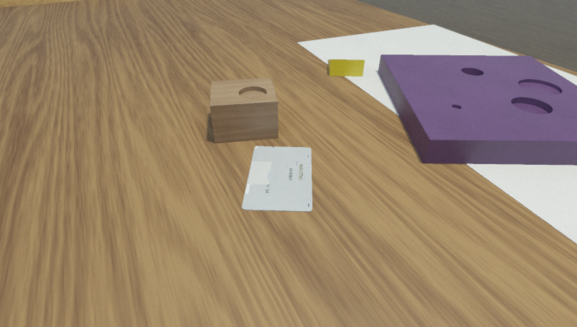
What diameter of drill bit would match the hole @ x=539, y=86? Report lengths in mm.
42 millimetres
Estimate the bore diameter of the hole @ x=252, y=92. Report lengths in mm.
27 millimetres
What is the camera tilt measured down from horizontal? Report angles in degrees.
37°
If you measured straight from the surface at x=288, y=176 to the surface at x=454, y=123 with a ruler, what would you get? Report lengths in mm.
161 millimetres
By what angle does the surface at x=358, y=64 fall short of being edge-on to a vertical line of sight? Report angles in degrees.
0°
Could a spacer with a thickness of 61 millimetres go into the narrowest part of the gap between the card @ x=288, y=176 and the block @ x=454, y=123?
yes
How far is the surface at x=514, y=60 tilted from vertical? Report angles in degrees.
90°
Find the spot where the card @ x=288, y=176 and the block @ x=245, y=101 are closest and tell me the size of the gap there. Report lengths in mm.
12 millimetres
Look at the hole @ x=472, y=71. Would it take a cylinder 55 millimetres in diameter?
no
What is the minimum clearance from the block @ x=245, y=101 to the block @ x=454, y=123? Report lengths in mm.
132 millimetres
